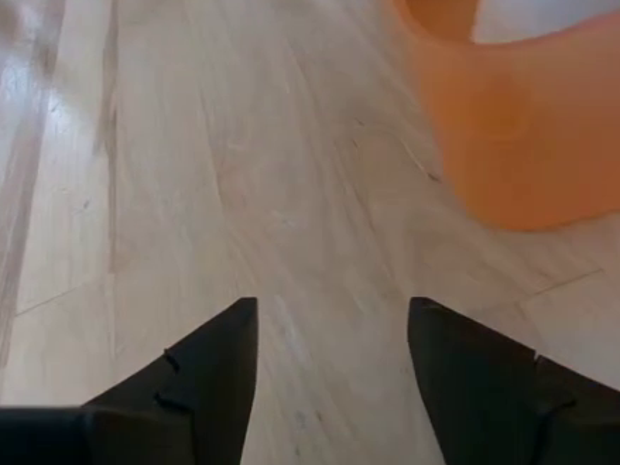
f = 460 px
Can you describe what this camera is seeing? The camera looks down at a light wooden surface with visible grain and seams. An orange, smooth-sided object with a rounded corner, possibly a container, is partly in view at the upper right. Two dark gripper fingers reach in from the bottom edge.
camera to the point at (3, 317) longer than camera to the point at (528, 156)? Yes
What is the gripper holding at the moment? Nothing
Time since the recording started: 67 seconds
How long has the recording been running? The recording has been running for 67 seconds.
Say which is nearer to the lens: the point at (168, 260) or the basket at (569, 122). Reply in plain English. That would be the basket at (569, 122).
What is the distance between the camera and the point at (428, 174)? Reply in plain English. About 14.5 centimeters.
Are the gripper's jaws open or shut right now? Open
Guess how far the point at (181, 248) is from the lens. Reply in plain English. Its depth is about 16.2 centimeters.
